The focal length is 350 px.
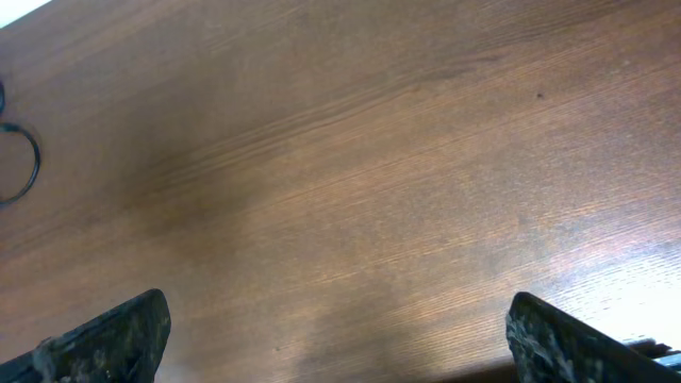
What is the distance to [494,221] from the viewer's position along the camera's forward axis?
1.181 feet

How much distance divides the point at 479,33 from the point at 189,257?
0.447 metres

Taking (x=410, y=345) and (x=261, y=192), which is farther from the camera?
(x=261, y=192)

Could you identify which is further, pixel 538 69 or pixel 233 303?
pixel 233 303

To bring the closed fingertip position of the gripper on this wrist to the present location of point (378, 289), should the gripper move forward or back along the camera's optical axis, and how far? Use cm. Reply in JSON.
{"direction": "forward", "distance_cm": 28.3}

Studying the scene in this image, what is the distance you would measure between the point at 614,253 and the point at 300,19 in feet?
1.474

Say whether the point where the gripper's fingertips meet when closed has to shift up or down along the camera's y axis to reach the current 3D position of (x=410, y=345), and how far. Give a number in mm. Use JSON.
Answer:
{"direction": "down", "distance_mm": 128}

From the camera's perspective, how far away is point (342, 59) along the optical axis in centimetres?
43.7

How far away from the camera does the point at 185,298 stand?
435 mm

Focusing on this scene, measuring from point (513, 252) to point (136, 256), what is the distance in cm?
46.6

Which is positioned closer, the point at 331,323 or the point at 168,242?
the point at 331,323

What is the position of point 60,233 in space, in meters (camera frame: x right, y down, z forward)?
(-0.410, 0.064, 0.505)

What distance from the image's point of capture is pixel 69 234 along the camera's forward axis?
19.71 inches

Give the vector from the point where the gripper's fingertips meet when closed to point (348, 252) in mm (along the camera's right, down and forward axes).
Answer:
(13, 36, 299)

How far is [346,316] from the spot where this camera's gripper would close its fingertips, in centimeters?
30.6

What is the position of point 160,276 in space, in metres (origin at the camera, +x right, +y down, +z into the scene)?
(-0.233, 0.113, 0.450)

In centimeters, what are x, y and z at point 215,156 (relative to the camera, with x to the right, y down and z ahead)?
(-16.3, -4.4, 45.9)

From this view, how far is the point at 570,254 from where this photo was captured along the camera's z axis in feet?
1.106

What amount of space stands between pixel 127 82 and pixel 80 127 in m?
0.104

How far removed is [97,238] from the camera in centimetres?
48.7

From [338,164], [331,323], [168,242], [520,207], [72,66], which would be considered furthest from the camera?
[72,66]

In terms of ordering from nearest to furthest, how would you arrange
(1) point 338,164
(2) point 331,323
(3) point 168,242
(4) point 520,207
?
(4) point 520,207
(2) point 331,323
(1) point 338,164
(3) point 168,242

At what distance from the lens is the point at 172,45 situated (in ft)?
1.680

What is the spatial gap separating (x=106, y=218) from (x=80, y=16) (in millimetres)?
358

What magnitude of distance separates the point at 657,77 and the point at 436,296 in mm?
313

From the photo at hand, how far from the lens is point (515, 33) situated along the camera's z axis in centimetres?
38.7

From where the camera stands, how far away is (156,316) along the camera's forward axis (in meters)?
0.090
